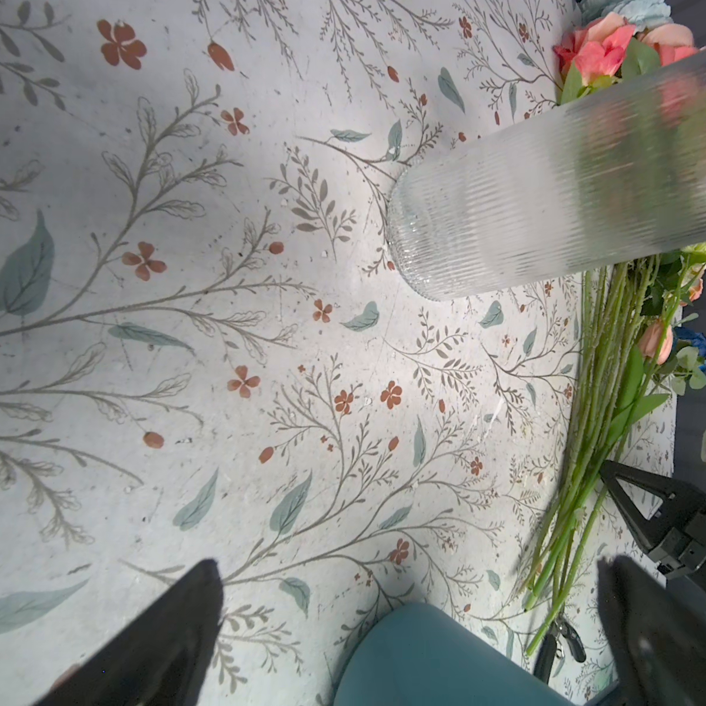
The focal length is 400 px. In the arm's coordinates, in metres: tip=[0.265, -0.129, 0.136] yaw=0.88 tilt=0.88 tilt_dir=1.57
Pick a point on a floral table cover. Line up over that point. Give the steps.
Floral table cover: pixel (159, 376)
Spot straight below the gripper: (227, 481)
Gap right in the image ≈ -0.029 m
Gap up in the image ≈ 0.046 m
Image right, in the arm's axes = (cos(yaw), sin(yaw)) = (cos(0.88), sin(0.88)) = (0.637, 0.771)
Image up, in the arm's axes = (-sin(yaw), cos(yaw)) = (-0.771, 0.637)
Move = gap right × image right + gap up × image up = -0.029 × (0.637, 0.771) + 0.046 × (-0.771, 0.637) = (-0.054, 0.007) m
Target = tip + move = (0.265, -0.129) + (-0.054, 0.007) = (0.211, -0.122) m
Distance to move = √((-0.054)² + 0.007²) = 0.054 m
Lined up before the move (within 0.02 m)? 0.054 ≥ 0.02, so no
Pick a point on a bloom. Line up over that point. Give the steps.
Bloom: pixel (123, 47)
Spot straight below the gripper: (227, 481)
Gap right in the image ≈ -0.045 m
Gap up in the image ≈ 0.168 m
Image right, in the arm's axes = (cos(yaw), sin(yaw)) = (cos(0.88), sin(0.88)) = (0.637, 0.771)
Image up, in the arm's axes = (-sin(yaw), cos(yaw)) = (-0.771, 0.637)
Move = gap right × image right + gap up × image up = -0.045 × (0.637, 0.771) + 0.168 × (-0.771, 0.637) = (-0.158, 0.072) m
Target = tip + move = (0.265, -0.129) + (-0.158, 0.072) = (0.107, -0.057) m
Distance to move = √((-0.158)² + 0.072²) = 0.174 m
Lined up before the move (within 0.02 m)? 0.174 ≥ 0.02, so no
